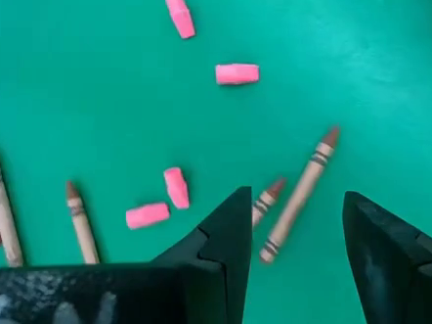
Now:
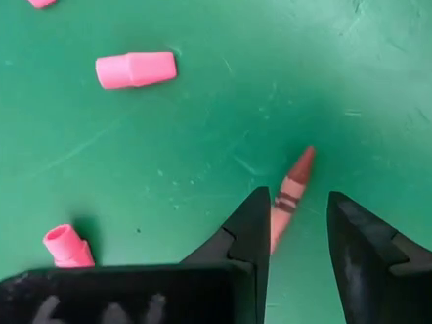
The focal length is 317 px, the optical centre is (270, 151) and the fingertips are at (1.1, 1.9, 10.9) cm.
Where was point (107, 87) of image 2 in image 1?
[219, 82]
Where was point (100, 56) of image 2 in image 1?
[217, 64]
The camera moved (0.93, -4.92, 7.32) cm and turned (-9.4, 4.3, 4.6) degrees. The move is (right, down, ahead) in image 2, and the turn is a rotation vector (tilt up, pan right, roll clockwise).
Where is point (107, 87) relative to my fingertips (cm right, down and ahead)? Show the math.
Match in image 1: (219, 82)
Lens distortion: small
Without the rotation = (219, 82) rotated by (9.4, -4.3, -4.6) degrees = (183, 29)
Parallax in x = 183 − 107 = 76 px
Pixels from centre = 183 − 270 = -87 px
Depth = (focal length × move right − pixels from centre × move ahead) / parallax = (317 × 0.93 − (-87) × 7.32) / 76 = (294.81 − (-636.84)) / 76 = 931.65 / 76 = 12.3 cm
Right of the camera = (x − centre x) × depth / focal length = (107 − 270) × 12.3 / 317 = -6.3 cm
Down from the camera = (y − centre y) × depth / focal length = (87 − 151) × 12.3 / 317 = -2.5 cm
From the fingertips = (right, down, depth) − fingertips = (-6.3, -2.5, 12.3) − (1.1, 1.9, 10.9) = (-7.4, -4.4, 1.4) cm
Would closing now pinch that exact spot? no
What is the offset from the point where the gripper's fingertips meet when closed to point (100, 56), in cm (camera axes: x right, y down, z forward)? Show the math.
Match in image 1: (217, 64)
Lens distortion: small
Without the rotation = (217, 64) rotated by (9.4, -4.3, -4.6) degrees = (179, 9)
Parallax in x = 179 − 100 = 79 px
Pixels from centre = 179 − 270 = -91 px
Depth = (focal length × move right − pixels from centre × move ahead) / parallax = (317 × 0.93 − (-91) × 7.32) / 79 = (294.81 − (-666.12)) / 79 = 960.93 / 79 = 12.2 cm
Right of the camera = (x − centre x) × depth / focal length = (100 − 270) × 12.2 / 317 = -6.5 cm
Down from the camera = (y − centre y) × depth / focal length = (56 − 151) × 12.2 / 317 = -3.7 cm
From the fingertips = (right, down, depth) − fingertips = (-6.5, -3.7, 12.2) − (1.1, 1.9, 10.9) = (-7.6, -5.6, 1.3) cm
Would closing now pinch that exact spot? no
